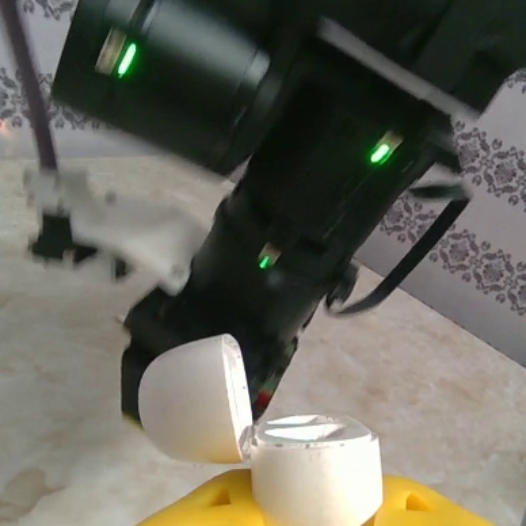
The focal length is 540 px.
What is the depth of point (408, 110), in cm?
17.7
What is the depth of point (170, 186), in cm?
78.2
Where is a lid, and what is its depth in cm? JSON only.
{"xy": [194, 396], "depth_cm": 8.3}
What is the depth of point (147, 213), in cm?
24.4
